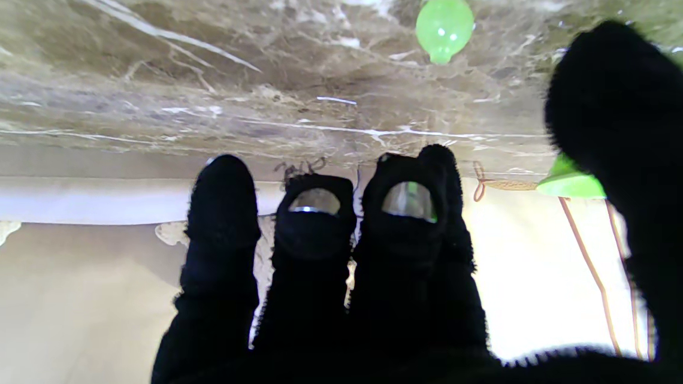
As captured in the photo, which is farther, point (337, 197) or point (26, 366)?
point (26, 366)

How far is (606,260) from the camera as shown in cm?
58.5

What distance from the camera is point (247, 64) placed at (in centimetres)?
17.3

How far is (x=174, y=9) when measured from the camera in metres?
0.13

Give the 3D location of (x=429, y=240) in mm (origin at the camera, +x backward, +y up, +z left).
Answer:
(-79, -12, -21)

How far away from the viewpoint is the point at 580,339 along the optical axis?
53.2 cm

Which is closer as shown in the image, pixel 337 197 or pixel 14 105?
pixel 337 197

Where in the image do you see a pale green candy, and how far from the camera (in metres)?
[445,27], 0.111 metres

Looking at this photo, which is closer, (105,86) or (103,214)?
(105,86)

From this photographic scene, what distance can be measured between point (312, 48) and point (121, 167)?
32.7cm

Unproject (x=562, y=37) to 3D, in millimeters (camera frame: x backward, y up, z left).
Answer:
(-132, 65, -93)

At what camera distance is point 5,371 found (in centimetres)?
29.6

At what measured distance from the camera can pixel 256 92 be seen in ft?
0.69

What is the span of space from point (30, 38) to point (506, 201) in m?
0.59

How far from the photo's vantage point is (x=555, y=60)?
5.88 inches

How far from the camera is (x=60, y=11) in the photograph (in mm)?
135

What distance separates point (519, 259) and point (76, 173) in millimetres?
620

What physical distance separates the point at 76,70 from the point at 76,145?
232 millimetres
